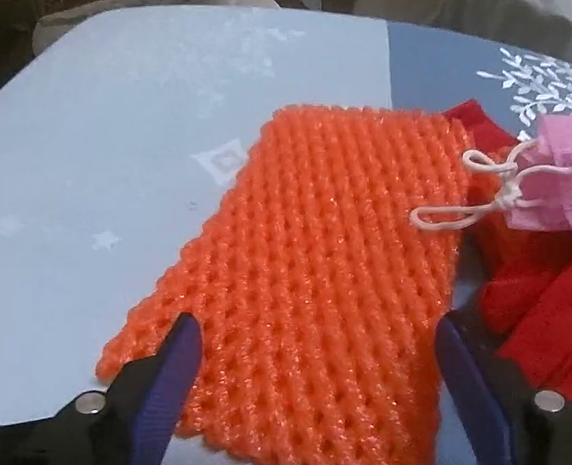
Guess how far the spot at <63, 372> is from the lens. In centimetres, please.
13 cm

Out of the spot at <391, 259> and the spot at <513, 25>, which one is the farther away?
the spot at <513, 25>

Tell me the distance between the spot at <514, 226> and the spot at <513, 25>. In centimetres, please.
78 cm

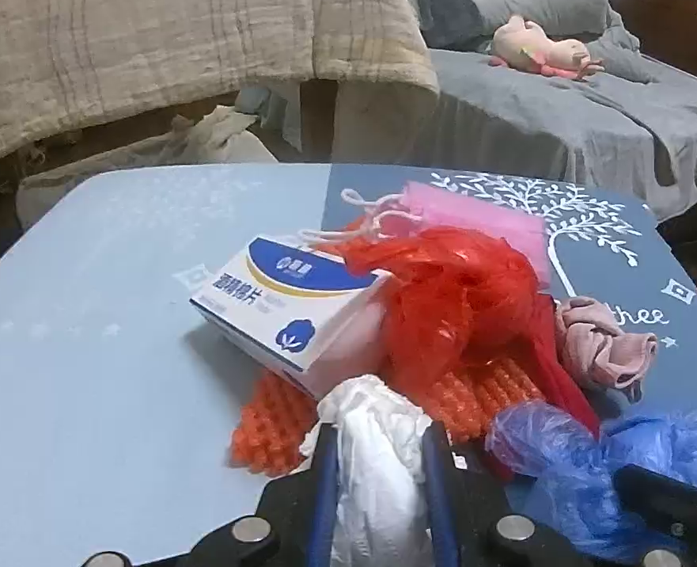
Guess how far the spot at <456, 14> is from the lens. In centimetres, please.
149 cm

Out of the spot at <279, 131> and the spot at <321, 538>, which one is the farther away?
the spot at <279, 131>

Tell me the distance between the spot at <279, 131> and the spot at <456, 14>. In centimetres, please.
89 cm

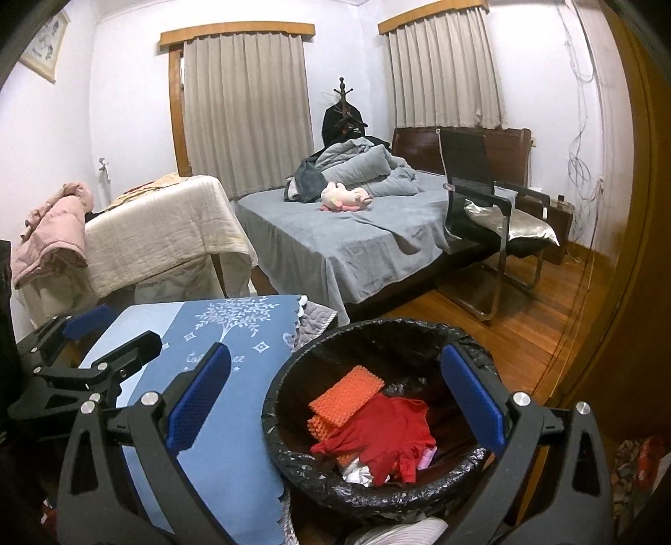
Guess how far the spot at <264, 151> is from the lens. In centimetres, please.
257 cm

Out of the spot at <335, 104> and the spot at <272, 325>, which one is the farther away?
the spot at <335, 104>

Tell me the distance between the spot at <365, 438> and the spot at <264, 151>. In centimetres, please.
288 cm

